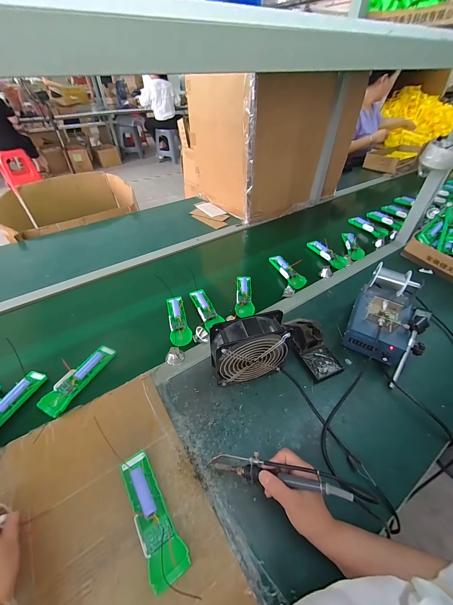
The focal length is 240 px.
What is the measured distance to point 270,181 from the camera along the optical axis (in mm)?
847

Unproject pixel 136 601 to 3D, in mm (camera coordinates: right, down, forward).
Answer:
(-109, 360, 293)

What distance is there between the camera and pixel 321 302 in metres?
0.664

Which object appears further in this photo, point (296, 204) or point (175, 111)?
point (175, 111)

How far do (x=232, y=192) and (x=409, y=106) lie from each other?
102.4cm

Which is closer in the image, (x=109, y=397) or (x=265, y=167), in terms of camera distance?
(x=109, y=397)

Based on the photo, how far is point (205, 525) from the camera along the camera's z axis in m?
0.343

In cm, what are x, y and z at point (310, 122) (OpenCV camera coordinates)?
(25.6, -54.8, 73.8)

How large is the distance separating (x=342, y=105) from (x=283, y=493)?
3.256ft

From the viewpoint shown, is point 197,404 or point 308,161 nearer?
point 197,404

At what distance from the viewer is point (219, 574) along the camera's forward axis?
12.18 inches

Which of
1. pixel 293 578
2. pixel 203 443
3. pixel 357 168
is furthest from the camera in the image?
pixel 357 168

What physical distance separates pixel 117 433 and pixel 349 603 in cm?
36.9

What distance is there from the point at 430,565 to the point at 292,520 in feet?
0.486

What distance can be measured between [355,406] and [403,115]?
145.2 centimetres

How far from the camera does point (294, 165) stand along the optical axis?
846 millimetres

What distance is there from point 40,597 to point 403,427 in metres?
0.565

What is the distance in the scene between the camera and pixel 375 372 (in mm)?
496

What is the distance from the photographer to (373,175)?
1.136m

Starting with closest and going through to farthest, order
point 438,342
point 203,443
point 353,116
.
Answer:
point 203,443
point 438,342
point 353,116

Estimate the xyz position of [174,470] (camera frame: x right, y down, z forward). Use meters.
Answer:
(-0.083, 0.269, 0.388)

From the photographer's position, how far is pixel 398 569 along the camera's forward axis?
266 mm

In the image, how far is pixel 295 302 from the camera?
0.667 m
